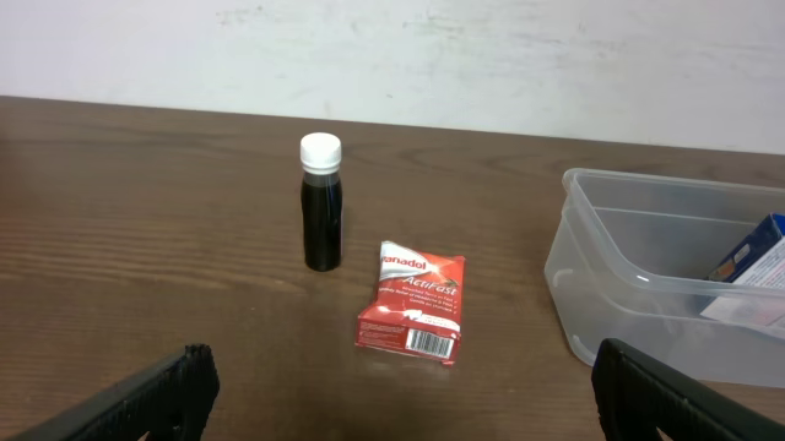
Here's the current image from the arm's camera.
From the tips of the fingers, how far is it to the white cap located at (320, 145)?
Answer:
22.0 centimeters
In which direction and by how much should the end effector translate sideways to align with the container located at (650, 227)?
Answer:
Right by 22.4 centimeters
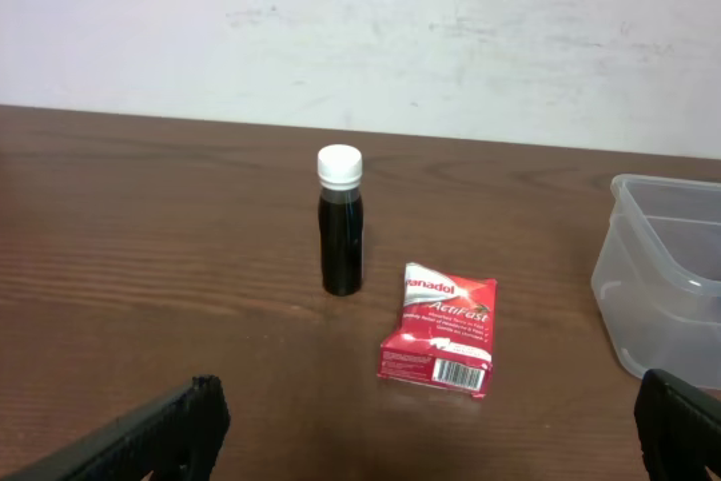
From the tips of the fingers, how far is it to the white cap located at (339, 158)?
Answer:
21.5 centimeters
In which direction and by how much should the end effector translate sideways to align with the red Panadol packet located at (437, 352)?
Answer:
Right by 1.0 centimeters
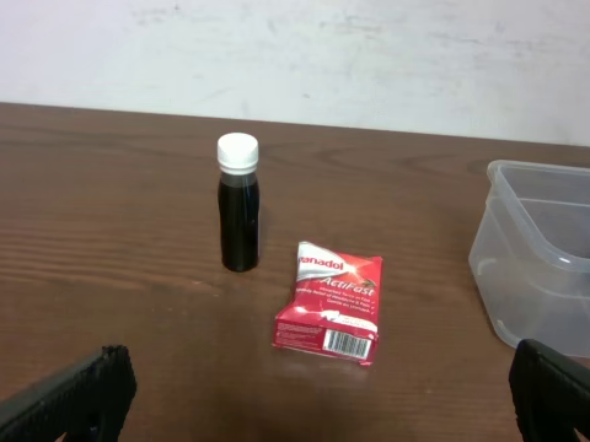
From the tips of the fingers, how far is it to the white cap located at (237, 145)?
Answer:
22.0 centimeters
In which direction and by how much should the end effector translate sideways to align with the container located at (562, 209)?
Answer:
Right by 21.2 centimeters
